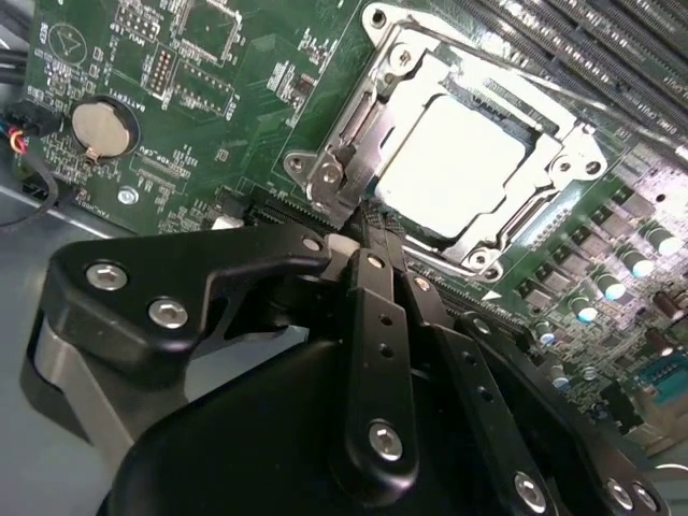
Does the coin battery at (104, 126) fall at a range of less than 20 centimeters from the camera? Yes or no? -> yes
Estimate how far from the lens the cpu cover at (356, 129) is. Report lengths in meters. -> about 0.146 meters
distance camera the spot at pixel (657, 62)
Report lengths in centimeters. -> about 13.4 centimeters
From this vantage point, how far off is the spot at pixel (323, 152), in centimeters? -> about 15.2 centimeters
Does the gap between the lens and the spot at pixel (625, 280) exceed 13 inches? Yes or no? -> no
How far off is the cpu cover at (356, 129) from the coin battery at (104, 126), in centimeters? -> about 8.9 centimeters
